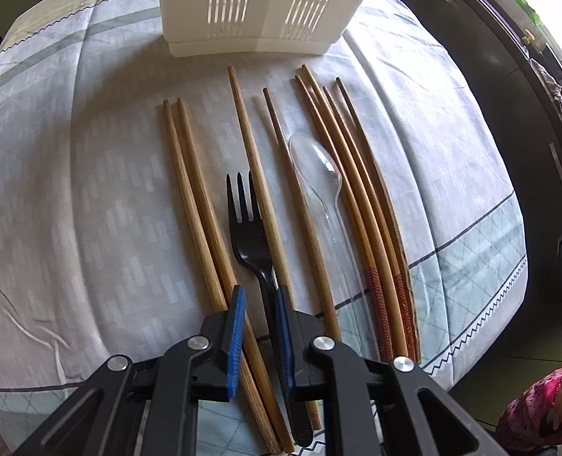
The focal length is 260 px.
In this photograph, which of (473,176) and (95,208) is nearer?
(95,208)

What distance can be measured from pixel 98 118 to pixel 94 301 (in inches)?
4.70

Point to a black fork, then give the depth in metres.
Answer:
(251, 233), 0.143 metres

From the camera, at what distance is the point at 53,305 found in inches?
4.16

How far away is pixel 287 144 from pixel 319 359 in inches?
5.05

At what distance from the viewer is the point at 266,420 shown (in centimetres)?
12.4

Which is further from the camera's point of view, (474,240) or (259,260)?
(474,240)

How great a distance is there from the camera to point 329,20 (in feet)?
0.471

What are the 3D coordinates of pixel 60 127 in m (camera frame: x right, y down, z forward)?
(-0.152, -0.073, 0.122)

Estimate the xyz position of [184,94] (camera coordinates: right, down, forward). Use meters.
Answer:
(-0.063, -0.091, 0.149)

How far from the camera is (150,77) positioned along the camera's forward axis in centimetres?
14.5

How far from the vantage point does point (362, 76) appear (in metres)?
0.194

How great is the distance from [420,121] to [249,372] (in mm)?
245

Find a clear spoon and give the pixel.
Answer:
(318, 174)

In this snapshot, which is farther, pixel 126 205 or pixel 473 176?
pixel 473 176

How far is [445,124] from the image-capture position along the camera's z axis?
21.7 cm

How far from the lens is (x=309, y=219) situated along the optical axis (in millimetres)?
154

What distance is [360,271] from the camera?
0.523 ft

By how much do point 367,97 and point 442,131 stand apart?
0.309 feet
